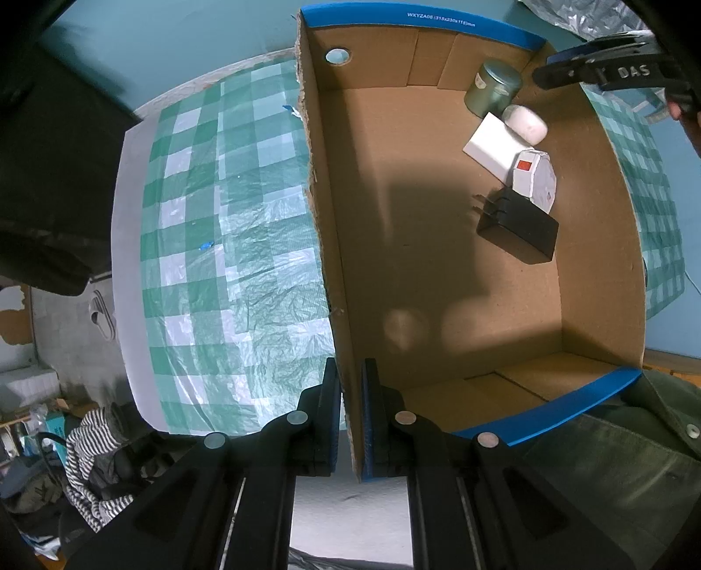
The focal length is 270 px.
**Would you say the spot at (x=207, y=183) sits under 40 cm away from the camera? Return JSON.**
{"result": true}

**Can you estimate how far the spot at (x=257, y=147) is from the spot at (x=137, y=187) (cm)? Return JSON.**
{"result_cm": 15.8}

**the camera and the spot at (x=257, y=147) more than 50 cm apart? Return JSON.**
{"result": false}

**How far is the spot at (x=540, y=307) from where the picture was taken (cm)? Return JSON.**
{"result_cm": 21.2}

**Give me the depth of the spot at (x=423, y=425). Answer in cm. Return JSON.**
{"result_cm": 7.5}

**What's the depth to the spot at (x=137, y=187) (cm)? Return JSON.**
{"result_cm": 21.9}

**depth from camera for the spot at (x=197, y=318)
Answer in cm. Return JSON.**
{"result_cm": 21.9}

